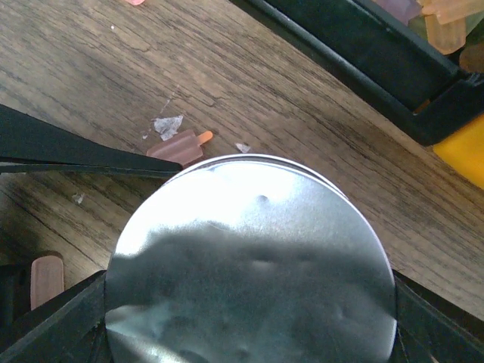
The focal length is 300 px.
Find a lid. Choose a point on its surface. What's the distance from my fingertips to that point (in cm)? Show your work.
Where the fingertips would meet: at (245, 288), depth ≈ 9.5 cm
Lid: at (247, 262), depth ≈ 7.9 cm
Forward = object depth - fingertip depth = 7.9 - 9.5 = -1.6 cm
Right of the fingertips ≈ 0.0 cm
Down from the fingertips ≈ -1.3 cm
Straight-line distance = √(forward² + right² + down²) = √((-1.6)² + 0.0² + (-1.3)²) = 2.1 cm
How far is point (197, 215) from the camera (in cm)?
7.9
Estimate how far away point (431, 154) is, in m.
0.146
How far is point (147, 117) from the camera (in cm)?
15.2
